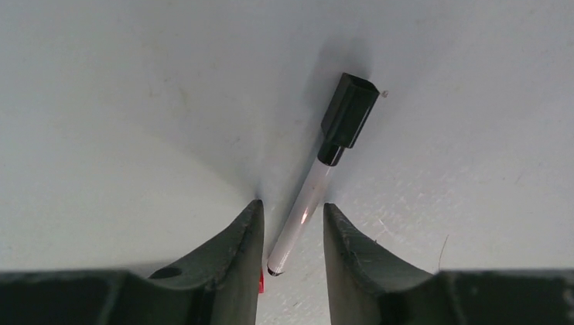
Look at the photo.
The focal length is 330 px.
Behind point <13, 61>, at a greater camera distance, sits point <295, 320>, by 9 cm.
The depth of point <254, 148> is 13 cm.
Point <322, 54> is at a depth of 11 cm.
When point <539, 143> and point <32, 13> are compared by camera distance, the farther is point <539, 143>.
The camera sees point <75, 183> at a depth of 14 cm.
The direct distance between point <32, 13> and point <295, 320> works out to 19 cm.
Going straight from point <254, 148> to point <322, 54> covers 4 cm.
